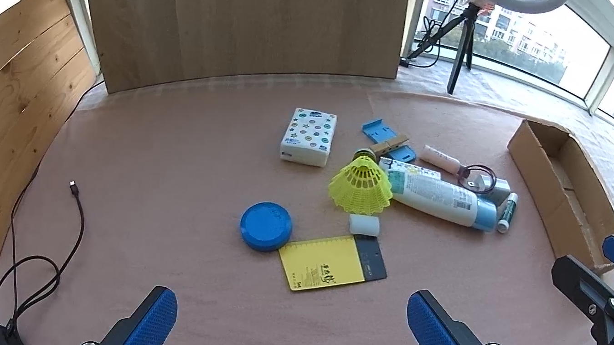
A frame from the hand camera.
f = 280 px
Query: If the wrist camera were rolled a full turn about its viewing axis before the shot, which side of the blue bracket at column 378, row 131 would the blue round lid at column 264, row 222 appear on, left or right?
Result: Left
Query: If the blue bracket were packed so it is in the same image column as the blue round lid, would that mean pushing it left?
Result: Yes
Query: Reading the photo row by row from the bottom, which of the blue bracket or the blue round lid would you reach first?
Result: The blue round lid
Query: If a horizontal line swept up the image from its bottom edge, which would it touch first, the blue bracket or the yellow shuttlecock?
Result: The yellow shuttlecock
